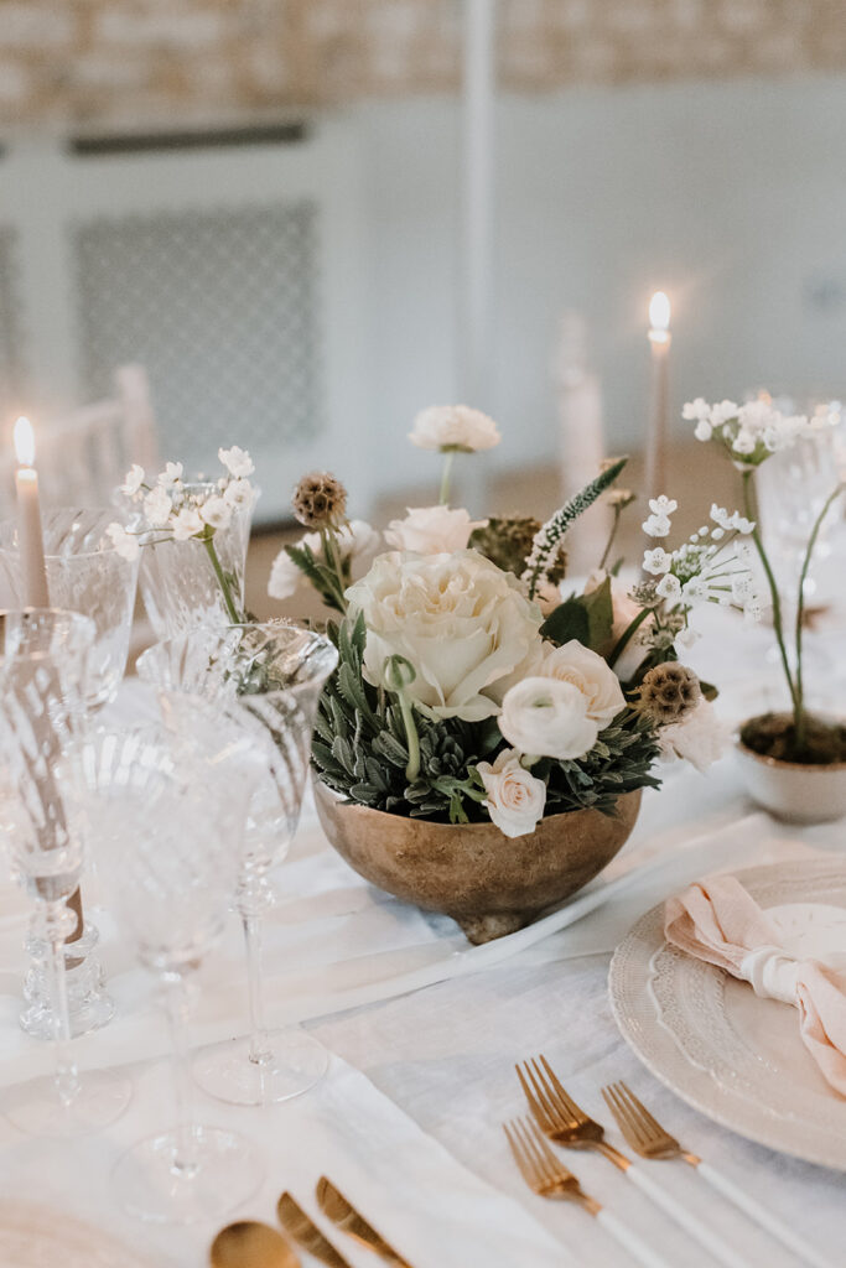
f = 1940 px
### How much distance separates the camera from the lit taper candle seen at x=30, y=519? Measure in inches. Tell me briefly.
Roughly 39.7 inches.

### camera distance: the crystal goblet seen at x=174, y=925 less than the brass footed bowl?
Yes

### Kindly provide the distance between the lit taper candle seen at x=30, y=519 and the crystal goblet seen at x=174, y=925. Measure in inches. Tell me briefly.
About 10.3 inches apart.

### What's the distance from my viewpoint to pixel x=575, y=661? Measure in inches. Tell me briefly.
Roughly 38.8 inches.

